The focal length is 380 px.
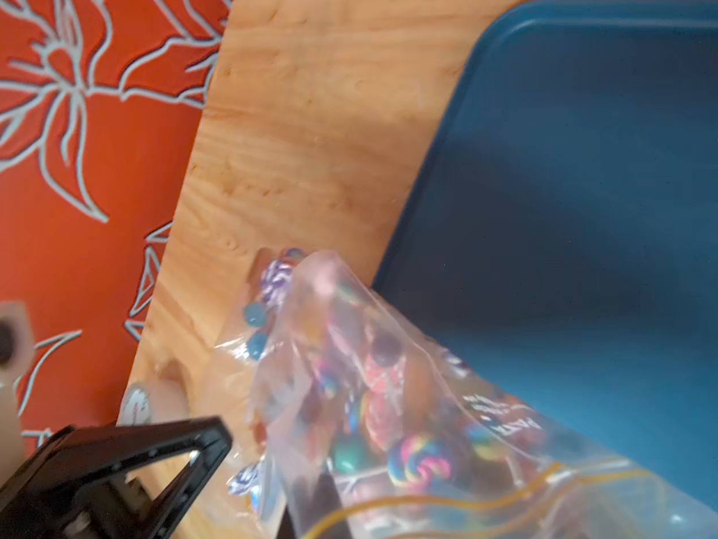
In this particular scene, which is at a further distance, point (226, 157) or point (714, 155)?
point (226, 157)

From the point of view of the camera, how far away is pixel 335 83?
37.9cm

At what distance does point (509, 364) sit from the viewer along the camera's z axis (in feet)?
0.861

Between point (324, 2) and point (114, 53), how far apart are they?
0.280 meters

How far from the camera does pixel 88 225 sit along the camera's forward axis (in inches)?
19.52

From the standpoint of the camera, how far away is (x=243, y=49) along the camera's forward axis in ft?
1.547

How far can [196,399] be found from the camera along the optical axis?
45.6 cm

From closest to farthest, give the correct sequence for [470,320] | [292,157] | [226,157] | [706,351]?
1. [706,351]
2. [470,320]
3. [292,157]
4. [226,157]

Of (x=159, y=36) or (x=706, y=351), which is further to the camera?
(x=159, y=36)

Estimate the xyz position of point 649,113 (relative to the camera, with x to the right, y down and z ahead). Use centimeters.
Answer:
(16.0, -8.1, 23.7)

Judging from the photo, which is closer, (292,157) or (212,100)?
(292,157)

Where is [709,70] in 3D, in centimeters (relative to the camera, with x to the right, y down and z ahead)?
(18.0, -9.6, 22.5)

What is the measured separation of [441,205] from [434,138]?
0.047m

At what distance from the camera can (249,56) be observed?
464 mm

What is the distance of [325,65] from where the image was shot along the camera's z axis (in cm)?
38.9

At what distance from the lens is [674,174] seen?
0.748ft

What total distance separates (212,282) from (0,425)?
12.72 inches

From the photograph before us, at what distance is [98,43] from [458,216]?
18.70 inches

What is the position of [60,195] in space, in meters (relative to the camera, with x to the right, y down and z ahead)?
(-0.390, -0.090, 0.459)

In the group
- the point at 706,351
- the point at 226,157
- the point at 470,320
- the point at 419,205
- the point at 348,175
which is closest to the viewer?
the point at 706,351

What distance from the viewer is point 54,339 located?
50.8cm

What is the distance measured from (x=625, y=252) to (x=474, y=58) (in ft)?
0.524

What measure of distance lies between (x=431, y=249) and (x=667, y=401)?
0.511 ft
